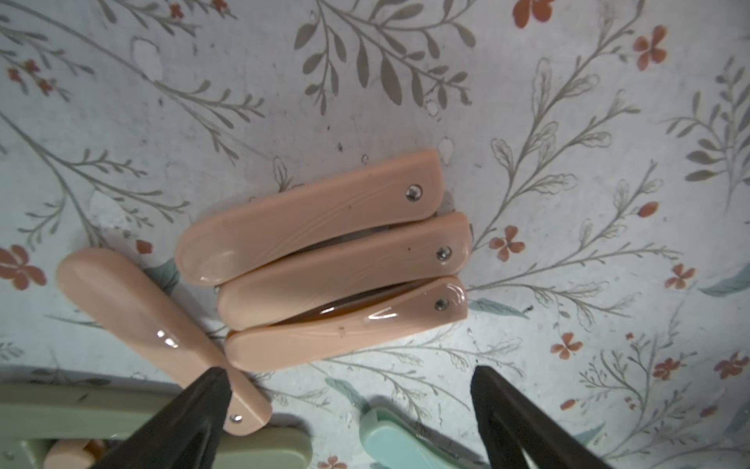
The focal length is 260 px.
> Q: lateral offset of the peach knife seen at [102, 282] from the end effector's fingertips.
Left by 9.2 cm
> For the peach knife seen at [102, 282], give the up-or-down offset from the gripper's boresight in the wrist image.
Up by 3.0 cm
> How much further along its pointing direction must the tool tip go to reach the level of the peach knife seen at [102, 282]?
1.5 cm
